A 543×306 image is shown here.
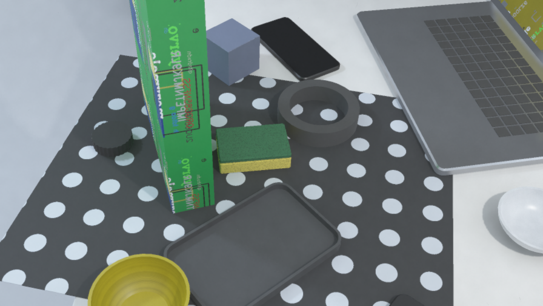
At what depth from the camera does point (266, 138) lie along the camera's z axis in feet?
2.42

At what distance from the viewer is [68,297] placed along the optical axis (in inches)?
56.02

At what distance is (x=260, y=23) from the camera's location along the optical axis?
0.95 metres

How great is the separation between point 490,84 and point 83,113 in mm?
550

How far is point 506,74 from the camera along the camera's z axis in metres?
0.86

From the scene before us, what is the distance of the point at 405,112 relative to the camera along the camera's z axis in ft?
2.66

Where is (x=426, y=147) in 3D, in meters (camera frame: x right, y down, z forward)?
(0.192, -0.007, 0.757)

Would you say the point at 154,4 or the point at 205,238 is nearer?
the point at 154,4

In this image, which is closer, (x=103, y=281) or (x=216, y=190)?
(x=103, y=281)

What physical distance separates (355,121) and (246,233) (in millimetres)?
210

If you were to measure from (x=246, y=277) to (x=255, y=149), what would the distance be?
0.542ft

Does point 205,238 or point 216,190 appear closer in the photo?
point 205,238

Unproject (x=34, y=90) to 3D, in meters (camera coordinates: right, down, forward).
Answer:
(-0.749, -0.198, 1.937)

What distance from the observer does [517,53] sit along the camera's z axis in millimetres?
900

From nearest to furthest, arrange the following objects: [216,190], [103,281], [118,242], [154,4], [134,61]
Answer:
[154,4] < [103,281] < [118,242] < [216,190] < [134,61]

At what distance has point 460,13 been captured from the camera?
3.192 feet

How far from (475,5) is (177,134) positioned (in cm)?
61.3

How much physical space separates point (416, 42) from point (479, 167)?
25.4 cm

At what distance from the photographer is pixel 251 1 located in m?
1.00

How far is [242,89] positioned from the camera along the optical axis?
840mm

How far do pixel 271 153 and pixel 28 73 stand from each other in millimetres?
1523

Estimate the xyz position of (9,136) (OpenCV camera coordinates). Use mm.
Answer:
(-766, -49, 1789)

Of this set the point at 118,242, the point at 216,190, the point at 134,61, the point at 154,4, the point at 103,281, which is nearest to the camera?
the point at 154,4
